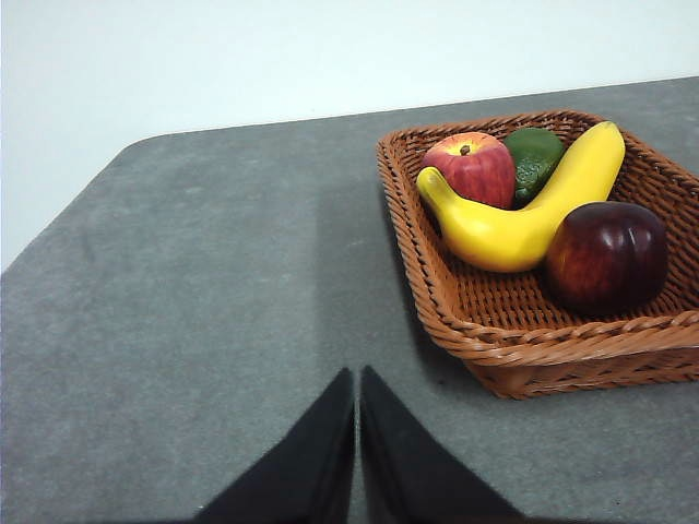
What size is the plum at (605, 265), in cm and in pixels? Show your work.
Real size ≈ 6.2 cm
Endpoints: (605, 202), (605, 314)
Size in the image = 314 - 202 = 112 px
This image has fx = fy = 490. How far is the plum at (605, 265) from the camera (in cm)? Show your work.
Depth = focal length * real size / size in the image = 490 * 6.2 / 112 = 27.1 cm
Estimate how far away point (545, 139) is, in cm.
39.1
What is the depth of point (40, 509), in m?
0.229
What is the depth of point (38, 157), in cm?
70.1
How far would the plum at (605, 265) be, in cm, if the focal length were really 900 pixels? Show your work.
Depth = focal length * real size / size in the image = 900 * 6.2 / 112 = 49.8 cm
